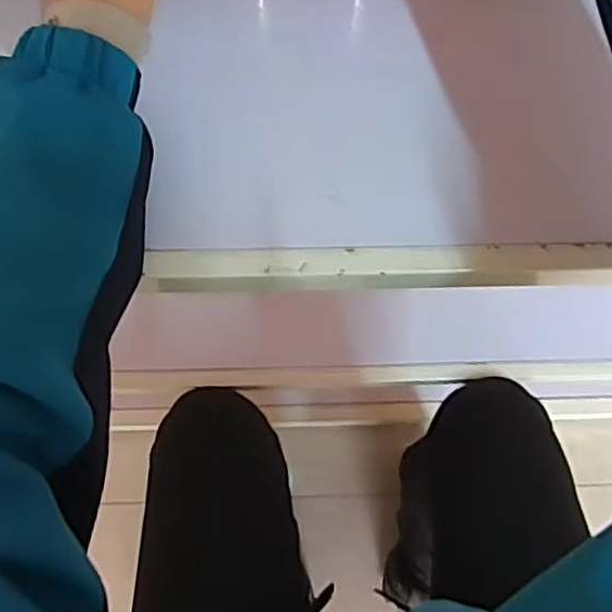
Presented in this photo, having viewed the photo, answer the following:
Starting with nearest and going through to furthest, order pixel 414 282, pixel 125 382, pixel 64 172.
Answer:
pixel 64 172
pixel 414 282
pixel 125 382

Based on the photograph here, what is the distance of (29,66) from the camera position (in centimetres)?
28.2

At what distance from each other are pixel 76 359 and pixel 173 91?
147 millimetres

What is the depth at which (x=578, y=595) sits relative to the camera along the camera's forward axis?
162mm

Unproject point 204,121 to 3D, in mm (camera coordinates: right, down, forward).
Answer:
(-55, -101, 353)

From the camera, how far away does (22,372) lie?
28.4cm

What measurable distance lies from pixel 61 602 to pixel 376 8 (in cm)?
33.9

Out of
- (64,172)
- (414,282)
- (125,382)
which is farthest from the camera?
(125,382)

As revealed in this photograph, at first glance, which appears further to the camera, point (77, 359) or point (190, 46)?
point (190, 46)

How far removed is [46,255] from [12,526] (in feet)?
0.34

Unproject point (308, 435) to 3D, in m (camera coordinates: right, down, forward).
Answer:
(0.002, 0.183, 1.083)

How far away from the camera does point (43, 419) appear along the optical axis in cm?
29.3

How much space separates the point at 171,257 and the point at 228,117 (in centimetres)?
8.2

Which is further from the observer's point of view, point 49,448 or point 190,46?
point 190,46

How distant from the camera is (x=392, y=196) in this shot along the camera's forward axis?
0.36 meters

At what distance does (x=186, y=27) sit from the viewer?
364 mm

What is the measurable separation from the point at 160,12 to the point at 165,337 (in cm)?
43.2

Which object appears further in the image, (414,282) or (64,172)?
(414,282)

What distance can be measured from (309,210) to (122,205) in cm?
9.7

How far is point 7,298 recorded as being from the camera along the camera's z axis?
27.5cm

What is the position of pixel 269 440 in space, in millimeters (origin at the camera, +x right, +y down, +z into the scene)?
(-37, 124, 709)

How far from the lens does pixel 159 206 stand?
0.34m

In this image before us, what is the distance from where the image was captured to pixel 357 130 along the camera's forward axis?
0.37 meters
